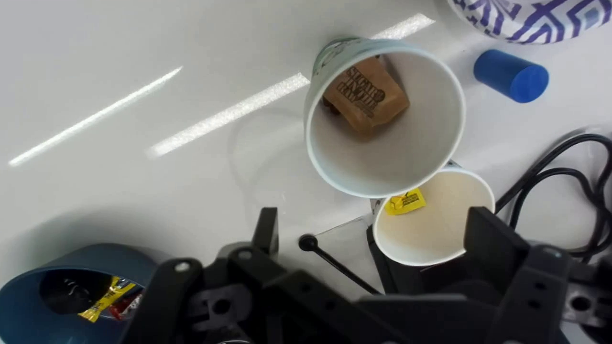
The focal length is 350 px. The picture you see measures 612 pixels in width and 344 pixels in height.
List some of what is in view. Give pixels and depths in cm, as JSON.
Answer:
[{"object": "blue cylinder", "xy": [509, 76], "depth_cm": 26.5}]

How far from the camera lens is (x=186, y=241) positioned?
0.391 metres

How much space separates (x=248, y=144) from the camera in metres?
0.337

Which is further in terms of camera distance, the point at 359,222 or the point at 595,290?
the point at 359,222

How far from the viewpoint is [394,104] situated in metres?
0.253

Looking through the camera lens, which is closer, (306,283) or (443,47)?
(306,283)

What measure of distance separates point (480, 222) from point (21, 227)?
1.430 feet

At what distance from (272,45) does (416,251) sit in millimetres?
207

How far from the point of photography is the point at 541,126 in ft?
1.129

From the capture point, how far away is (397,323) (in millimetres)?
87

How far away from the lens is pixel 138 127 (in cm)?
32.2

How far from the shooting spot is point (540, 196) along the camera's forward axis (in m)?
0.386

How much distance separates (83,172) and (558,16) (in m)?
0.415

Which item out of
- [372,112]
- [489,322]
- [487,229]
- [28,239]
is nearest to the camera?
[489,322]

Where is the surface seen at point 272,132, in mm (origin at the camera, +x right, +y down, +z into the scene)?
(-34, -40, 332)

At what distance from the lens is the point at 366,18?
0.941 ft

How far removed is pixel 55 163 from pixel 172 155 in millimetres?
111

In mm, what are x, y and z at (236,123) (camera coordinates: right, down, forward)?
(-67, -47, 325)
